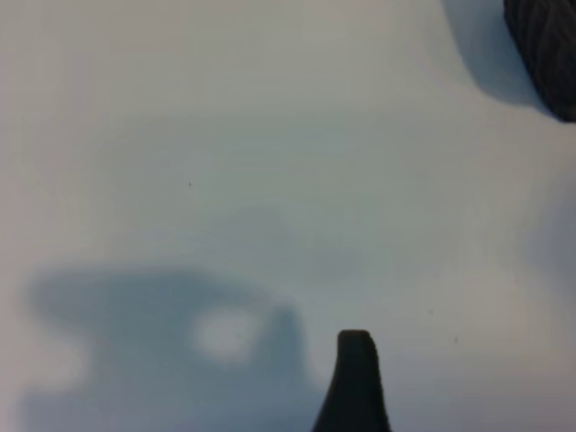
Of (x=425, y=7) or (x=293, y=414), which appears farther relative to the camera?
(x=425, y=7)

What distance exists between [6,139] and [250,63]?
0.205 meters

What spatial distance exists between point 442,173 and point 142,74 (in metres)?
0.263

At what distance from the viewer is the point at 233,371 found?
0.312m

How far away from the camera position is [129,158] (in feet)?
1.216

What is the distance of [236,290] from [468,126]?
0.774 ft

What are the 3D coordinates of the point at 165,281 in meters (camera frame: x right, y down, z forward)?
(-0.085, 0.045, 0.334)

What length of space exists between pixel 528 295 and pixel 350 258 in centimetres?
13.0

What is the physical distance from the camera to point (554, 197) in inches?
14.76

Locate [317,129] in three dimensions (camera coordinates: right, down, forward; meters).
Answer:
(0.025, -0.071, 0.389)

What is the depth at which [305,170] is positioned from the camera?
0.374 m

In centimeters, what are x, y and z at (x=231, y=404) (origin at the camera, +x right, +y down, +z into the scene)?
(-3.6, 11.8, 30.4)

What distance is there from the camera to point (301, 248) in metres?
0.348

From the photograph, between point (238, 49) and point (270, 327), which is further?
point (238, 49)

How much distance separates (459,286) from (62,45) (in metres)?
0.382

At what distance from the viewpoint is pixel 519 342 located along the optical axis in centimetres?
33.0

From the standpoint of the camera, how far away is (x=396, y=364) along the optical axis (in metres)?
0.319

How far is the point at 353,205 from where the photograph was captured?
0.364m

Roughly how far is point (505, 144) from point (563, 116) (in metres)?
0.061

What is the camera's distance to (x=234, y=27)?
43.0 cm
